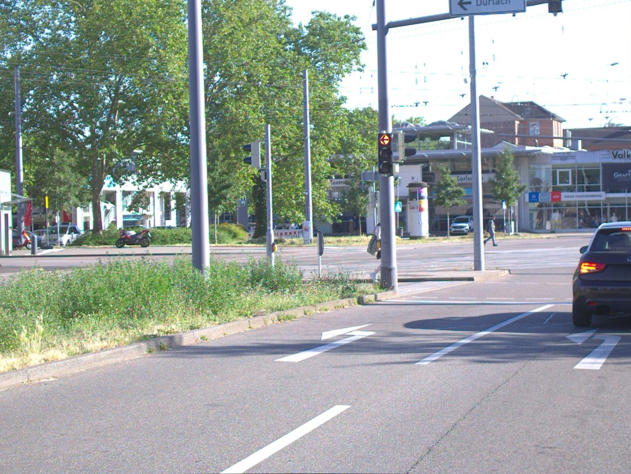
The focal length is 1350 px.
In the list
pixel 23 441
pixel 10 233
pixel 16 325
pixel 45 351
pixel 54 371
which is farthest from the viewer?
pixel 10 233

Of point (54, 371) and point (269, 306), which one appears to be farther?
point (269, 306)

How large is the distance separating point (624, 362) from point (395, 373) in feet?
8.58

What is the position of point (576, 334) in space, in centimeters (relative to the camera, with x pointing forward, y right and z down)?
(1709, 329, 122)

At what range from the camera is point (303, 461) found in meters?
8.34

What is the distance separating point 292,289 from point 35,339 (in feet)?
35.9

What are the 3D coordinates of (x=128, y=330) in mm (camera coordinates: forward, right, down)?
(17252, -2396, 1178)

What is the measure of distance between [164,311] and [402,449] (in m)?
8.64

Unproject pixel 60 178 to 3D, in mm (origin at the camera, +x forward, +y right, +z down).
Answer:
(79604, -15063, -3420)

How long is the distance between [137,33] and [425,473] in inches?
2880

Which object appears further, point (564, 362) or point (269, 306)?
point (269, 306)

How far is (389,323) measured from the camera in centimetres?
1871

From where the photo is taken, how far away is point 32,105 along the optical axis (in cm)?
7963

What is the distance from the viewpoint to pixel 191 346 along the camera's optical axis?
15145 mm

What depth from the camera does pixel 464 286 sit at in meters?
28.3

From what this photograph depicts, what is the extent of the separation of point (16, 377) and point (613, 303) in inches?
345

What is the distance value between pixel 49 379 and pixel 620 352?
6.40 m

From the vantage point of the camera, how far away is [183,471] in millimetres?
8041

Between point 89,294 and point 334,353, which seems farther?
point 89,294

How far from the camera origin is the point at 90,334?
16.5 m

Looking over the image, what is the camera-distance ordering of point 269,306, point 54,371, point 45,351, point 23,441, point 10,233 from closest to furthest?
point 23,441 < point 54,371 < point 45,351 < point 269,306 < point 10,233

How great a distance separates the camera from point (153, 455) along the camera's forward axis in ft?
28.0

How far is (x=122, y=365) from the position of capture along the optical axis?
13373 millimetres
